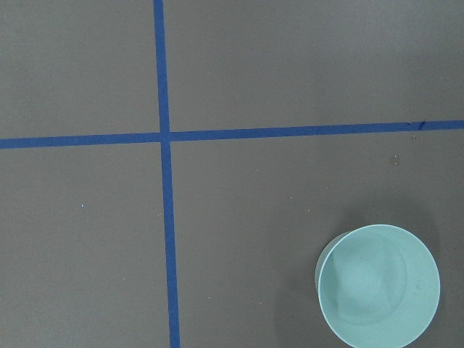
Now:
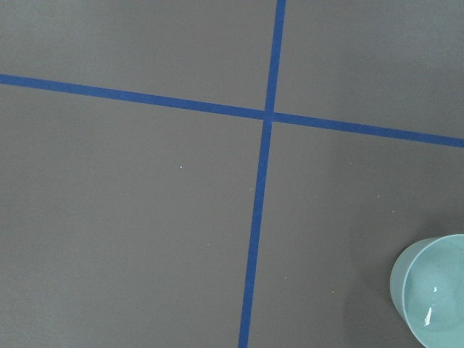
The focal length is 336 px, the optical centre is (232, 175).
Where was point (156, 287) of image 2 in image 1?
[79, 331]
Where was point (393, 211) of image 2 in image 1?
[308, 210]
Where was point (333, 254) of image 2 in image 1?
[255, 264]
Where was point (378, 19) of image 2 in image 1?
[261, 20]
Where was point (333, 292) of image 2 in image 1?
[260, 302]
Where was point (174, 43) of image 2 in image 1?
[54, 79]
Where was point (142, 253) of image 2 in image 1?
[58, 299]
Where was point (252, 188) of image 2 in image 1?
[160, 213]
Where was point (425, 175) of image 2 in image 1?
[335, 169]
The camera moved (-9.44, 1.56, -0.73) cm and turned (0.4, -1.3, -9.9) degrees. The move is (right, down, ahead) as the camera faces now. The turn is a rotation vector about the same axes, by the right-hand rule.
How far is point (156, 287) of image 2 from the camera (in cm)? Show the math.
Same point in image 1: (79, 331)
Lens distortion: small
Corrected for the turn = (79, 331) rotated by (-0.4, 1.3, 9.9) degrees = (63, 304)
Disparity in x = 63 − 156 = -93 px
Pixels from centre = 63 − 232 = -169 px
Depth = (focal length × move right − pixels from centre × move ahead) ÷ disparity = (336 × (-9.44) − (-169) × (-0.73)) ÷ (-93) = (-3171.84 − 123.37) ÷ (-93) = -3295.21 ÷ (-93) = 35.4 cm
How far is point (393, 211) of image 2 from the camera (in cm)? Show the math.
Same point in image 1: (308, 210)
Lens distortion: small
Corrected for the turn = (308, 210) rotated by (-0.4, 1.3, 9.9) degrees = (309, 226)
Disparity in x = 309 − 393 = -84 px
Pixels from centre = 309 − 232 = 77 px
Depth = (focal length × move right − pixels from centre × move ahead) ÷ disparity = (336 × (-9.44) − 77 × (-0.73)) ÷ (-84) = (-3171.84 − (-56.21)) ÷ (-84) = -3115.63 ÷ (-84) = 37.1 cm
